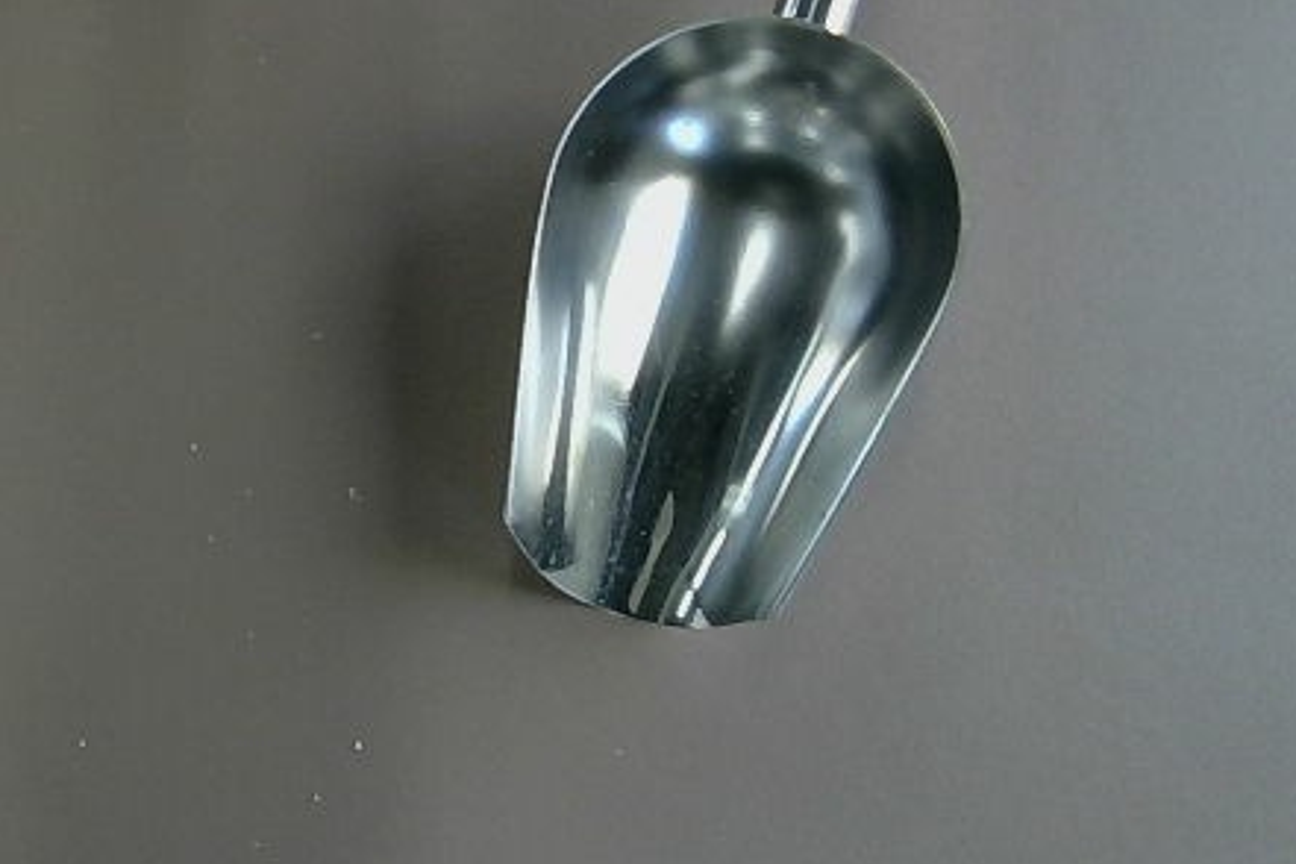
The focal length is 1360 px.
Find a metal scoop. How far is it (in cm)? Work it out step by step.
Pixel: (744, 251)
Endpoints: (590, 100), (953, 172)
Span in the image = sqrt((953 - 590)**2 + (172 - 100)**2) = 370 px
Actual span ~ 8.6 cm
Distance from the camera = focal length * actual span / span in the image = 1360 * 8.6 / 370 = 31.6 cm
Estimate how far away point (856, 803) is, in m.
0.337
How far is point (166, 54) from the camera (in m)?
0.373
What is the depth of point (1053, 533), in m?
0.344
